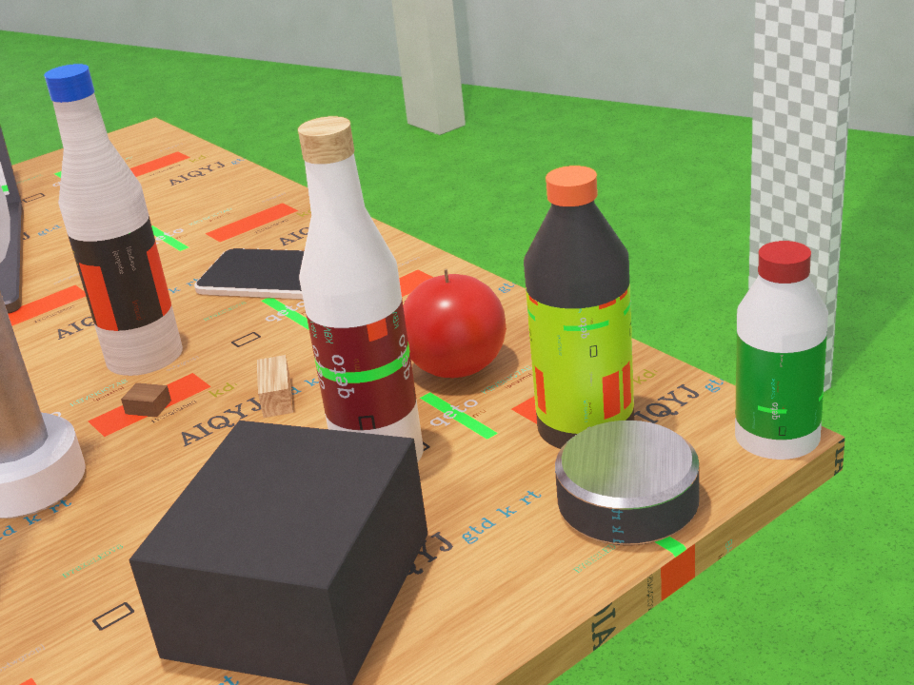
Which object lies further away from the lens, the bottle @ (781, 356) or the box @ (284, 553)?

bottle

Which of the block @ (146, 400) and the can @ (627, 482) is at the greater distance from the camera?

block

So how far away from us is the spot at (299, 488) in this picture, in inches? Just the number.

26.1

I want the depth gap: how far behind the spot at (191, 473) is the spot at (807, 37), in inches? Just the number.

40.5

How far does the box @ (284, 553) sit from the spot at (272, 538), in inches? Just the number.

0.6

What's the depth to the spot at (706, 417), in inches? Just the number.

31.7

